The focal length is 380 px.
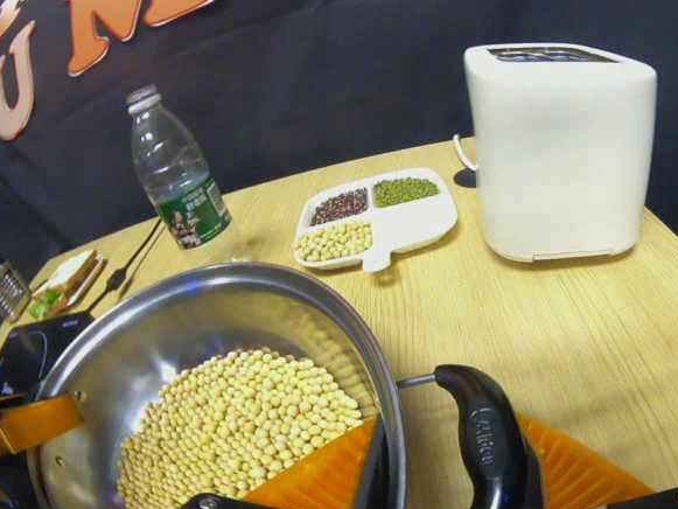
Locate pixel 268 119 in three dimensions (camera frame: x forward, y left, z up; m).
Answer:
(0.583, 0.128, 0.250)

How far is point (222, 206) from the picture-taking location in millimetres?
331

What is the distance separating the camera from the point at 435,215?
310 mm

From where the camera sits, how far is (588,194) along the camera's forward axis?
186 mm

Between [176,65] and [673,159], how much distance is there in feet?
2.89

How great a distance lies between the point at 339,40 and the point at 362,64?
0.06 m

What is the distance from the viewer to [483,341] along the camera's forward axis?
0.20 meters

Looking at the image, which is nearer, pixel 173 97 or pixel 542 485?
pixel 542 485

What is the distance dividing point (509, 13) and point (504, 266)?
0.50 m

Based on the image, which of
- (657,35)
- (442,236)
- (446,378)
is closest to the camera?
(446,378)

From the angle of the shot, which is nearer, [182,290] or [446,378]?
[446,378]

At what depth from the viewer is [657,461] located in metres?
0.10

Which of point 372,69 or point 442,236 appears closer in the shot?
point 442,236

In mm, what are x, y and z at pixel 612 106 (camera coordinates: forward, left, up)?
(148, -142, 95)

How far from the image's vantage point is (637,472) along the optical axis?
100 mm

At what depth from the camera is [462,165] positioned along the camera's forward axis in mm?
415

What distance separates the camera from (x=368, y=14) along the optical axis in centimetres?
46.4

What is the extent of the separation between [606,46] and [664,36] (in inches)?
4.49

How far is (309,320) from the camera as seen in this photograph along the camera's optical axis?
191 millimetres

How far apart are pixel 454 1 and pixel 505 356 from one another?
57.2cm

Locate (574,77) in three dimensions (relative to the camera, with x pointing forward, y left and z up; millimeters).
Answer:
(148, -117, 110)

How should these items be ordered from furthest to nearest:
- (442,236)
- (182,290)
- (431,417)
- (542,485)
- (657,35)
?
(657,35)
(442,236)
(182,290)
(431,417)
(542,485)

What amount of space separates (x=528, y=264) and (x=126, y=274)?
0.51 meters
